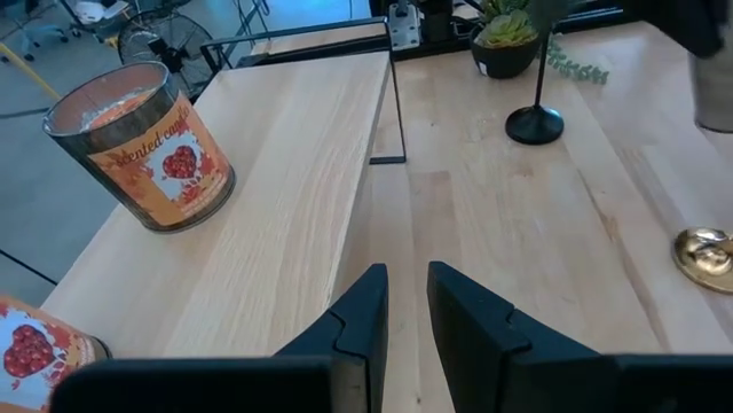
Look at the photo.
jaw tip to the black holder at pixel (535, 124) distance:
41.9 centimeters
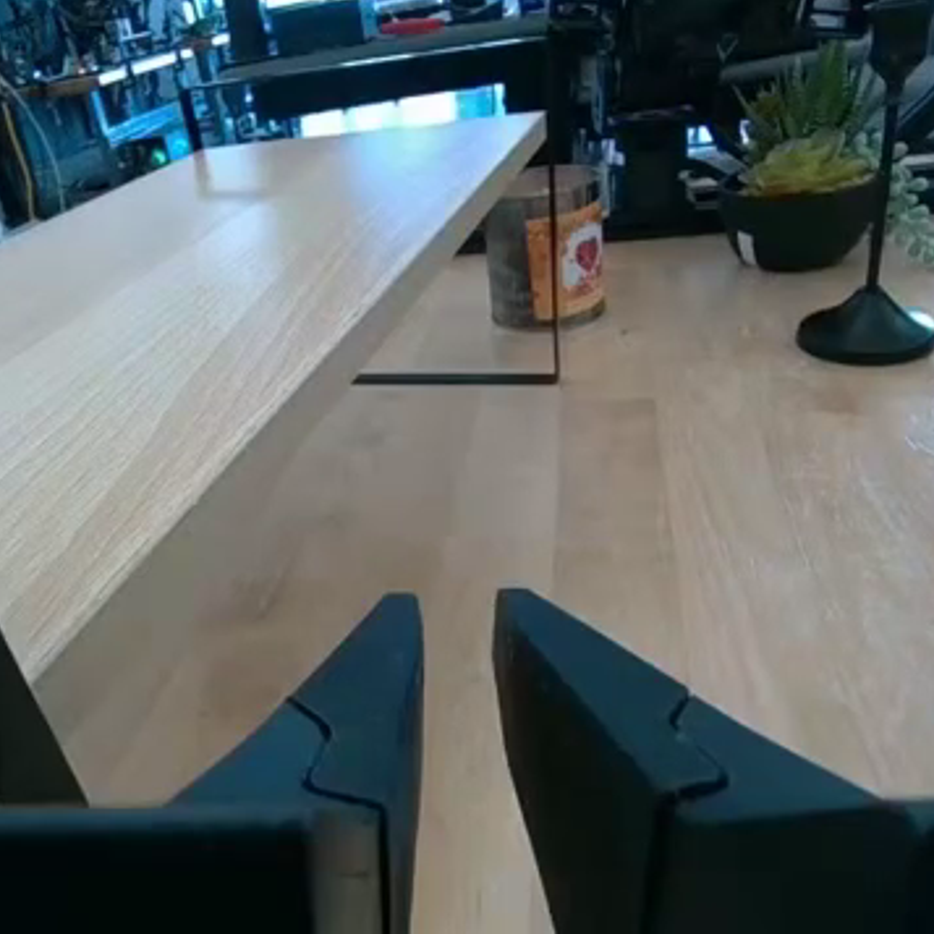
jaw tip to the black holder at pixel (859, 333) distance:
44.3 centimeters
